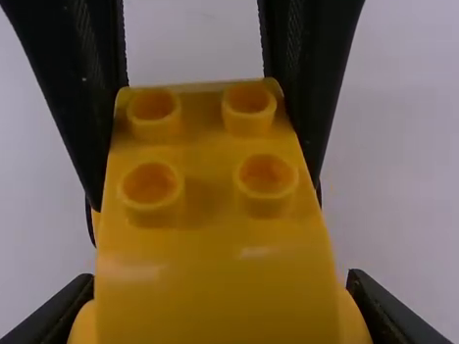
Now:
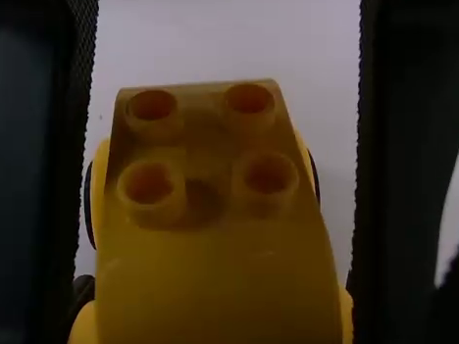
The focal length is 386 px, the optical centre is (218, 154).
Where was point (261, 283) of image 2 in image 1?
moved
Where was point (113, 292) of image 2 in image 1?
on the gripper
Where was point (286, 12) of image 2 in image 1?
out of view
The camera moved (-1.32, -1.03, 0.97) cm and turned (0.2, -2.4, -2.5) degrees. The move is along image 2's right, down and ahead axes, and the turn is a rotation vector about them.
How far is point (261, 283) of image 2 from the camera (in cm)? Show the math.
Match in image 1: it moved, so can't triangulate
Depth by eye: about 5.8 cm
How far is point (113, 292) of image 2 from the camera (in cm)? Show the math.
Match in image 1: it moves with the camera, so can't triangulate
Depth by eye: about 5.7 cm
